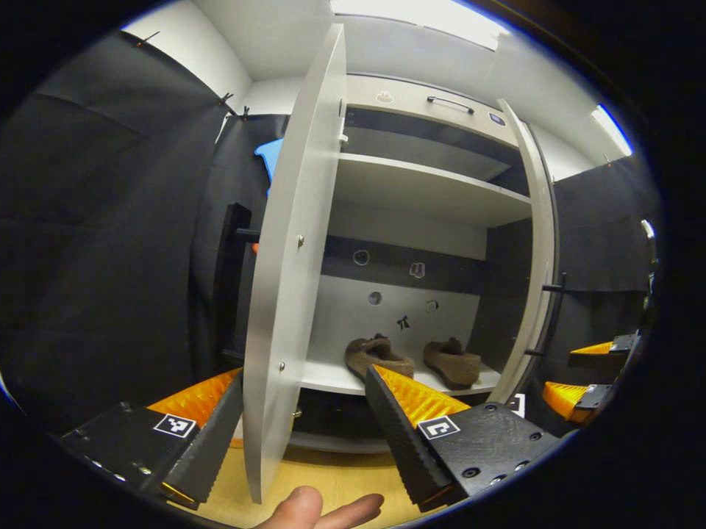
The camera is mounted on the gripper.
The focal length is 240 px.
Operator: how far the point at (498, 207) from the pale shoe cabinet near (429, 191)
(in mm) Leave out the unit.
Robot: 171
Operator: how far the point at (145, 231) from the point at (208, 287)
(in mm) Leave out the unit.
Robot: 276
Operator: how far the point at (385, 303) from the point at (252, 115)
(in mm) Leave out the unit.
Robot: 967
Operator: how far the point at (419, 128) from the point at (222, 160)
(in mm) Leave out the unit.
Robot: 629
